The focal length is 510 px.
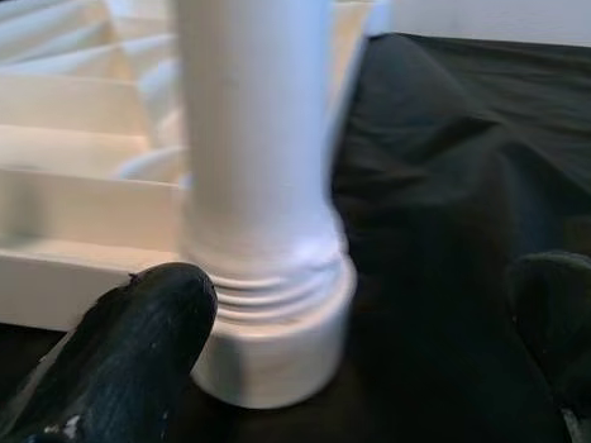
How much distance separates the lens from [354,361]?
159 millimetres

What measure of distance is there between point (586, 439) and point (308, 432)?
0.268 feet

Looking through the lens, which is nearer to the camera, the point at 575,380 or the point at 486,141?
the point at 575,380

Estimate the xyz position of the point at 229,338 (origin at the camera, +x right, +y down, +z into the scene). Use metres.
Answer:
(-0.016, 0.029, 0.129)

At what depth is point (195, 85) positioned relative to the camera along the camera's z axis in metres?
0.11

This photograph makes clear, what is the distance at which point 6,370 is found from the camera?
157 millimetres

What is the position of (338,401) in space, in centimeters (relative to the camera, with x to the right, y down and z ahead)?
(1.3, 5.2, 14.7)

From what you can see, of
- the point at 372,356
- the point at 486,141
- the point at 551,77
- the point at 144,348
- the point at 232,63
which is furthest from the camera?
the point at 551,77

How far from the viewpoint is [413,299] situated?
0.598 feet

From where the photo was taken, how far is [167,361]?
0.252ft

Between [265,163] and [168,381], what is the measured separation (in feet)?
0.17

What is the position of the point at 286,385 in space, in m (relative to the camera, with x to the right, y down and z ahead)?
(-0.002, 0.044, 0.139)

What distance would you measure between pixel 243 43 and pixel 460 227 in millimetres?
145

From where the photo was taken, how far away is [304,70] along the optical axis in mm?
107

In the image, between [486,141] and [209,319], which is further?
[486,141]

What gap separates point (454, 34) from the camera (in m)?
0.58

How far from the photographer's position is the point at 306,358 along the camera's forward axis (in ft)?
0.45

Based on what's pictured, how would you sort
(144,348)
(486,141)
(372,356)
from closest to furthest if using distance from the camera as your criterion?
(144,348) → (372,356) → (486,141)

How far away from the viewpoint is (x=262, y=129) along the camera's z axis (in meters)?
0.11

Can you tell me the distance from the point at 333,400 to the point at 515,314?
6.9cm

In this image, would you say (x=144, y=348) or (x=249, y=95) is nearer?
(x=144, y=348)

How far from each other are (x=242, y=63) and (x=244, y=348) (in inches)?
2.70

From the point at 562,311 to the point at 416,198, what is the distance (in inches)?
6.43
